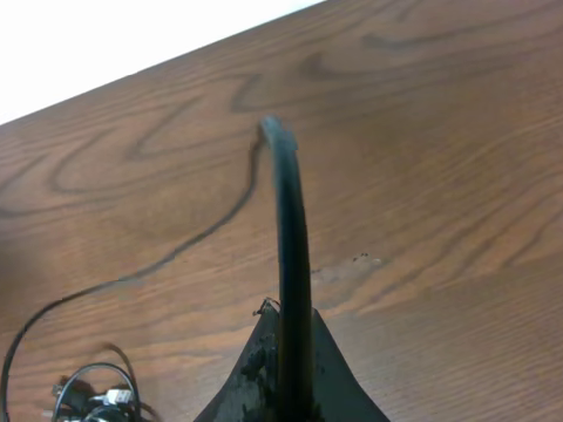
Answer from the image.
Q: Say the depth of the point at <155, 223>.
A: 42.2 cm.
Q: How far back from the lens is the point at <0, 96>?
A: 44.3 cm.
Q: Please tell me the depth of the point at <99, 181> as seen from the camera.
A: 44.5 cm.
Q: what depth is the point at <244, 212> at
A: 40.8 cm.
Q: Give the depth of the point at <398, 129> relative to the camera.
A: 40.1 cm.
